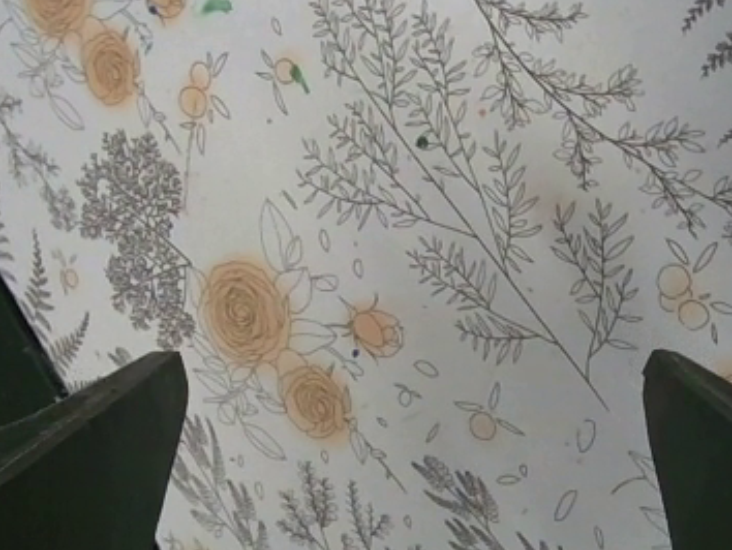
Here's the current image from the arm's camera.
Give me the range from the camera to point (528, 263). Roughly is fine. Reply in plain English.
About 9 inches from the camera.

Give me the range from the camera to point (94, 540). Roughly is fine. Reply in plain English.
About 4 inches from the camera.

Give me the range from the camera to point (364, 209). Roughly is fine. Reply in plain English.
About 10 inches from the camera.

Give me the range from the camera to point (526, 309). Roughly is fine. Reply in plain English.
About 10 inches from the camera.

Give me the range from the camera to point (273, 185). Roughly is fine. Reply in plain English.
About 11 inches from the camera.

